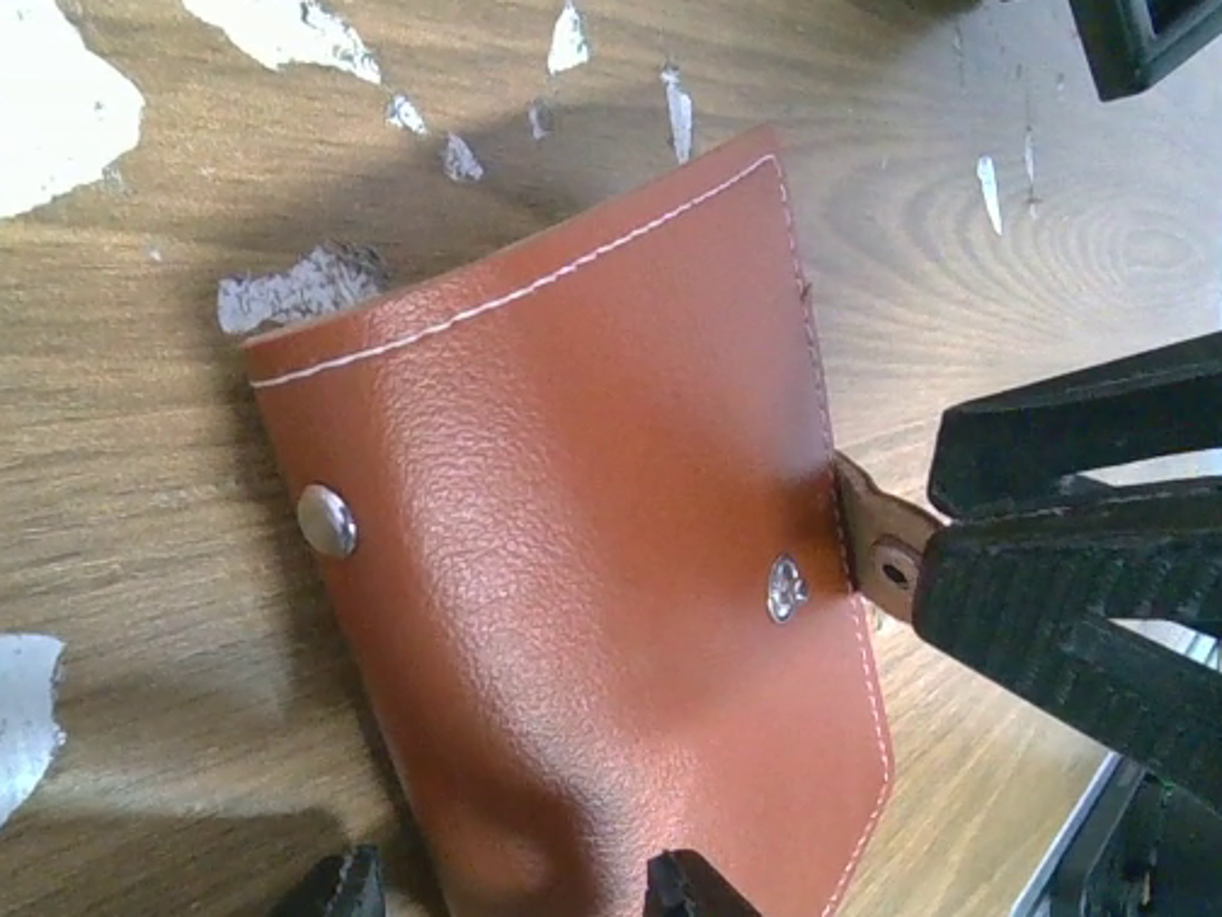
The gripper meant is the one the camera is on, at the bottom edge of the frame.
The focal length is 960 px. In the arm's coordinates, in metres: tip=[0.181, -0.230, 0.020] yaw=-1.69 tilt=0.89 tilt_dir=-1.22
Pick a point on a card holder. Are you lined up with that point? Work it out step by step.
Card holder: pixel (580, 564)
Spot straight below the gripper: (493, 907)
Offset right in the image ≈ 0.006 m
Offset up in the image ≈ 0.035 m
Image right, in the arm's axes = (cos(yaw), sin(yaw)) = (cos(-1.69), sin(-1.69)) = (-0.119, -0.993)
Image up, in the arm's axes = (-sin(yaw), cos(yaw)) = (0.993, -0.119)
Move = offset right · image right + offset up · image up = 0.006 · (-0.119, -0.993) + 0.035 · (0.993, -0.119) = (0.034, -0.010) m
Goal = tip + move = (0.181, -0.230) + (0.034, -0.010) = (0.215, -0.240) m
Length of the move = √(0.034² + (-0.010)²) = 0.035 m
Lined up (within 0.02 m)? 0.035 ≥ 0.02, so no
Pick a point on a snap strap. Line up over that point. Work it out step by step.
Snap strap: pixel (876, 534)
Spot straight below the gripper: (493, 907)
Offset right in the image ≈ 0.057 m
Offset up in the image ≈ 0.036 m
Image right, in the arm's axes = (cos(yaw), sin(yaw)) = (cos(-1.69), sin(-1.69)) = (-0.119, -0.993)
Image up, in the arm's axes = (-sin(yaw), cos(yaw)) = (0.993, -0.119)
Move = offset right · image right + offset up · image up = 0.057 · (-0.119, -0.993) + 0.036 · (0.993, -0.119) = (0.029, -0.061) m
Goal = tip + move = (0.181, -0.230) + (0.029, -0.061) = (0.210, -0.291) m
Length of the move = √(0.029² + (-0.061)²) = 0.068 m
Already lined up (within 0.02 m)? 0.068 ≥ 0.02, so no
